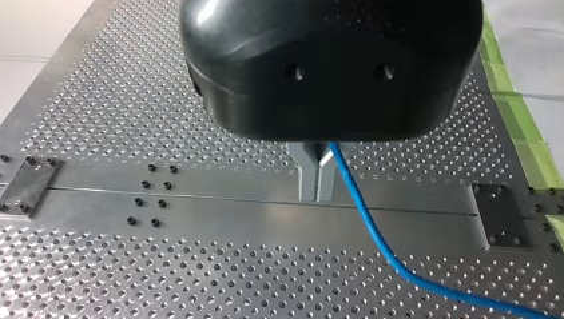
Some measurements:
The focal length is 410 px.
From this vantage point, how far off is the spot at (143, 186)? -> 553 mm.
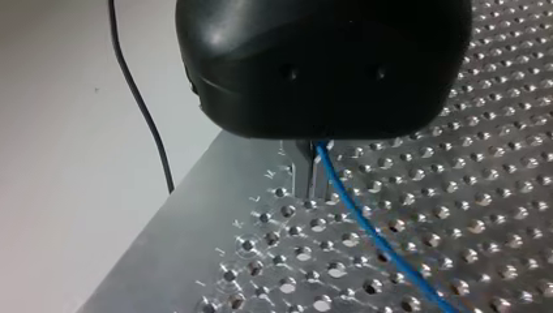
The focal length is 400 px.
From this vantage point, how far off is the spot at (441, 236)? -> 225 mm.
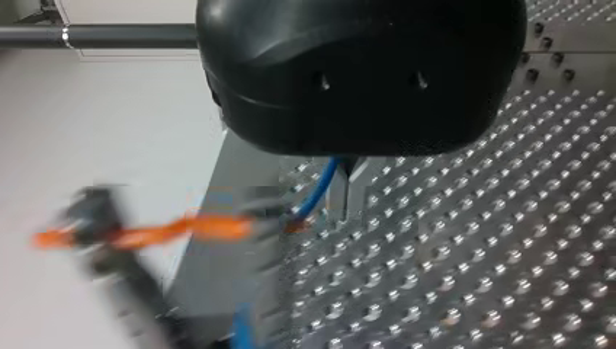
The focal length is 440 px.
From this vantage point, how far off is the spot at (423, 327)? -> 226 mm.
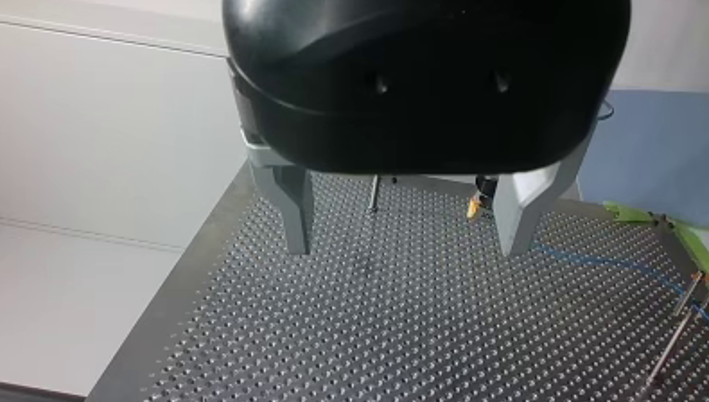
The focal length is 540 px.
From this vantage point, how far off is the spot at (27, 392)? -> 581 mm.
